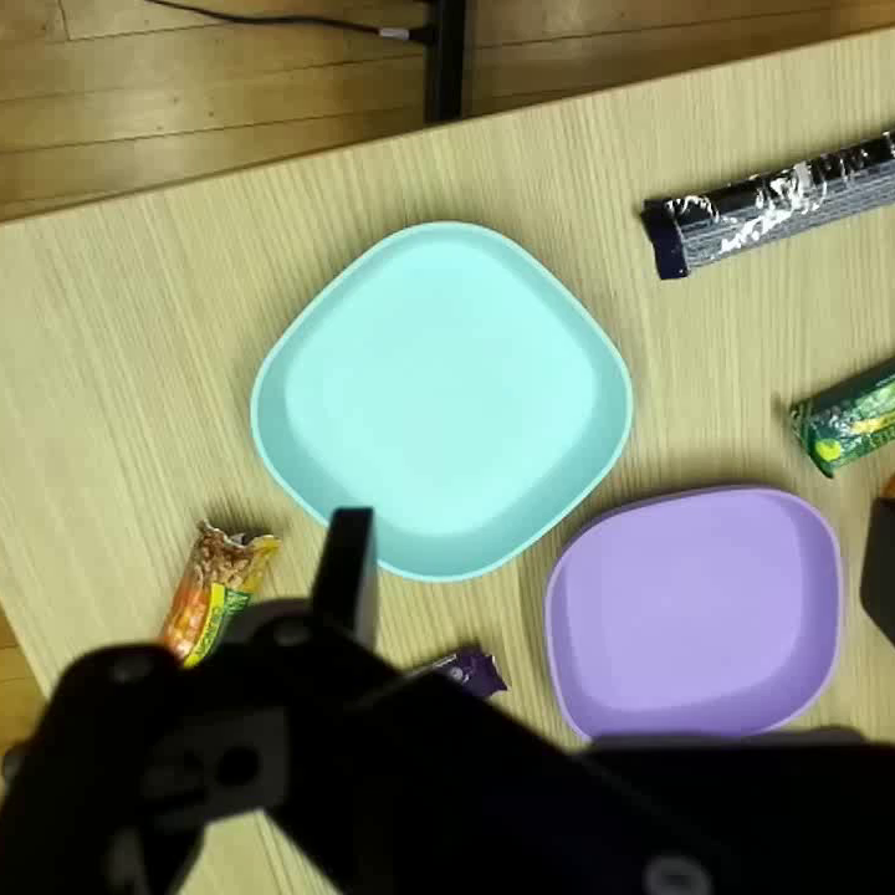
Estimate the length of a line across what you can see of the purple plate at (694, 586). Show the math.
Physical size ≈ 18.6 cm
Edge pixels: (546, 615), (840, 609)
Size in the image = √((840 − 546)² + (615 − 609)²) = 294 px
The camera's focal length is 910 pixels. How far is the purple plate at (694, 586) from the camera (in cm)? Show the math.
Distance = focal length × physical size ÷ size in the image = 910 × 18.6 ÷ 294 = 57.6 cm
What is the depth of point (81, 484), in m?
0.520
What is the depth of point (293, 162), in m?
0.464
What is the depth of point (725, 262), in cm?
50.4
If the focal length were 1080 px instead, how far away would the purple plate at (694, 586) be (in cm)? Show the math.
Distance = focal length × physical size ÷ size in the image = 1080 × 18.6 ÷ 294 = 68.3 cm
